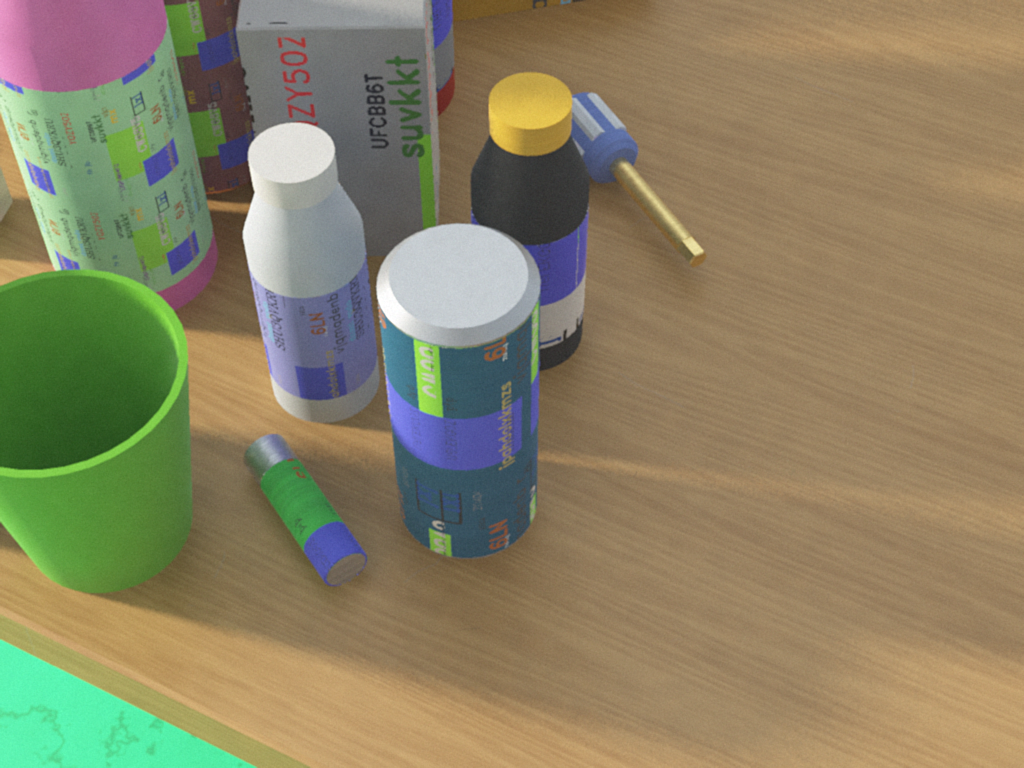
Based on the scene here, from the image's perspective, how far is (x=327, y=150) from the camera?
55.7 cm

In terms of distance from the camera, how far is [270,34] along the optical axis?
23.68 inches

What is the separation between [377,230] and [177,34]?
11.5cm

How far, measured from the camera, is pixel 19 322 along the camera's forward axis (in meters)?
0.57

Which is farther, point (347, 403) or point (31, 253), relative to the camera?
point (31, 253)

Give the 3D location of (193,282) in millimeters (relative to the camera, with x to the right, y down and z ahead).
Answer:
(-136, -43, 679)

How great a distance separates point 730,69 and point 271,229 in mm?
300

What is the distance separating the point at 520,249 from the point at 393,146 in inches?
5.75

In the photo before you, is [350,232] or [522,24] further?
[522,24]

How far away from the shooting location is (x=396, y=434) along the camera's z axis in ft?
1.84

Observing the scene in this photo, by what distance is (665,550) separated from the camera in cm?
60.6

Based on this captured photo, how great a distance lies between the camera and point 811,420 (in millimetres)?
644

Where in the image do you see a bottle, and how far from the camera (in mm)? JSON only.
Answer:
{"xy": [310, 277], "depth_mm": 575}

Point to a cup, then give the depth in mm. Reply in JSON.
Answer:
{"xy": [79, 408], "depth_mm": 609}

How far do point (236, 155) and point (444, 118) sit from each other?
0.344 ft

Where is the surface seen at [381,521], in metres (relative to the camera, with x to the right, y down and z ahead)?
(-0.050, 0.053, 0.615)

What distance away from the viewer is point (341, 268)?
1.902ft

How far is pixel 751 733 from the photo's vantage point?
560 millimetres

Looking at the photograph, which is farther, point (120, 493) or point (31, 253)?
point (31, 253)
